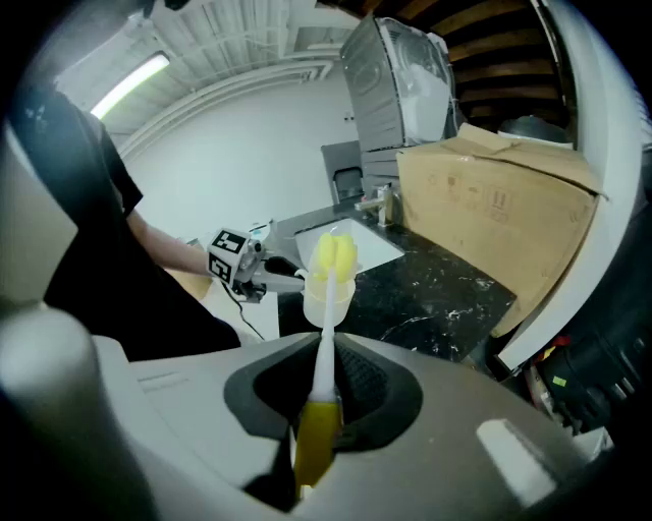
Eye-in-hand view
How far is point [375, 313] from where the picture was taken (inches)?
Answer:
around 11 in
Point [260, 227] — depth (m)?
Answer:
around 2.38 m
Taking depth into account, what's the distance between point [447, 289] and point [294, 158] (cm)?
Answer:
around 250 cm
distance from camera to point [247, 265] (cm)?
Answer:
around 26 cm
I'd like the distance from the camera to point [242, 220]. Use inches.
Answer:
around 90 in
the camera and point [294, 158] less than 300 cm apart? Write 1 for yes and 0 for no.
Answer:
1
